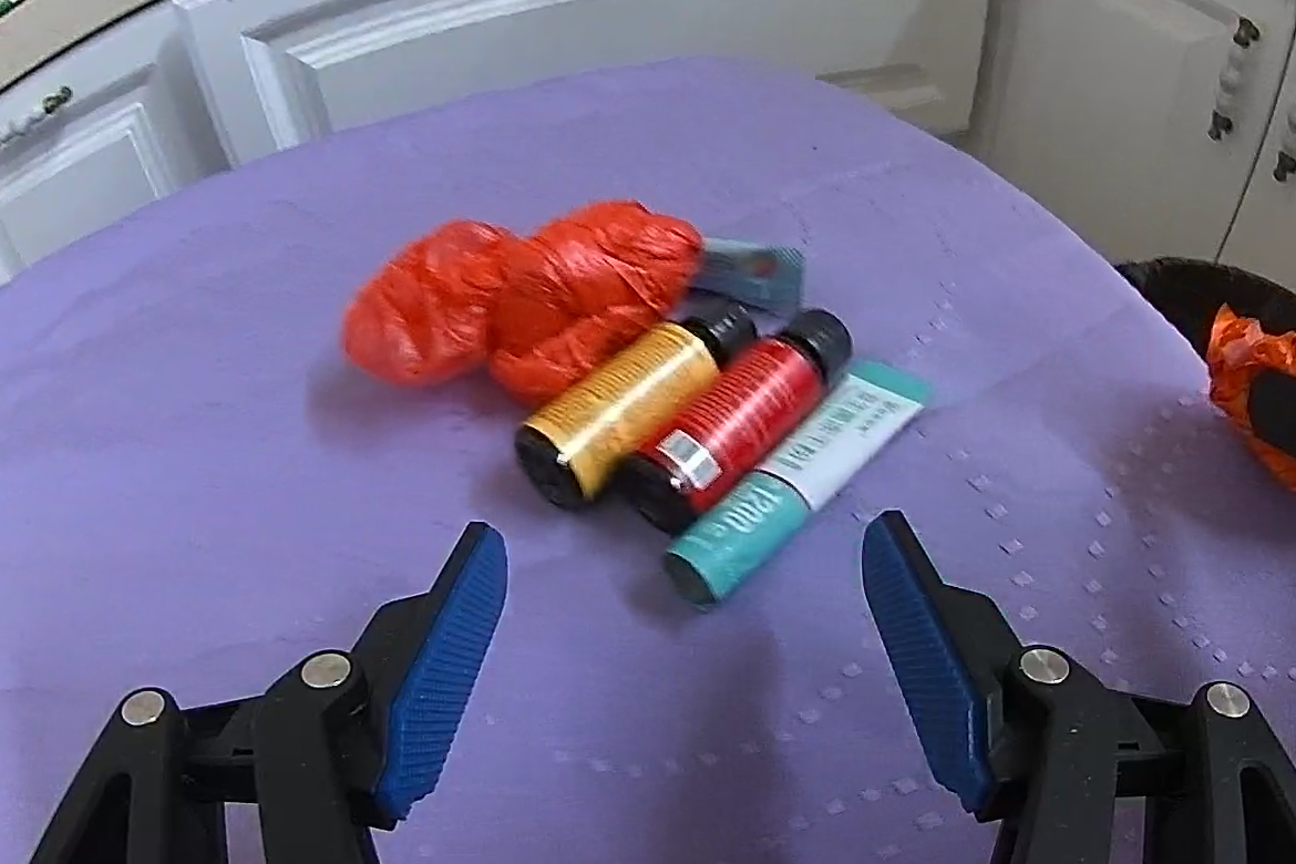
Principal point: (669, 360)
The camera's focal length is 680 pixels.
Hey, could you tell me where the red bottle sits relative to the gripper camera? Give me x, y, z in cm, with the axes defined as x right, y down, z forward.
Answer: [2.1, 0.7, 16.1]
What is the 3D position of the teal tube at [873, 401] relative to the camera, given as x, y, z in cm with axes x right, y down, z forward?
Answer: [5.0, 1.0, 17.4]
